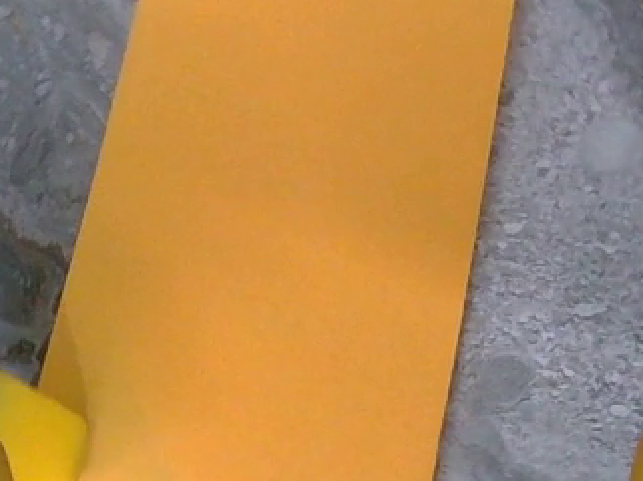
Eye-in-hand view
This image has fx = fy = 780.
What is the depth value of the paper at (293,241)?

The paper at (293,241) lies at roughly 7.4 inches from the camera.

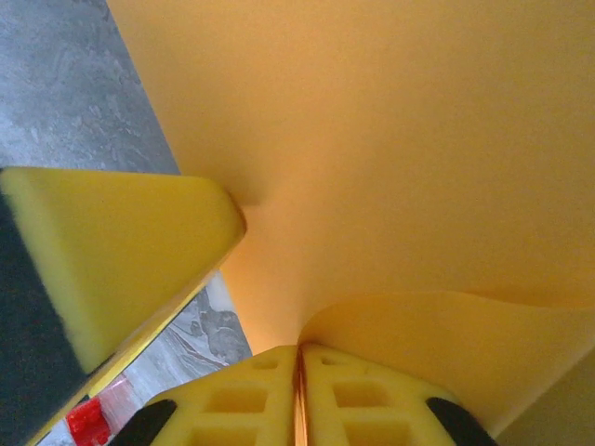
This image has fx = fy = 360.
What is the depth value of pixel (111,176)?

Pixel (111,176) lies at roughly 2.5 inches from the camera.

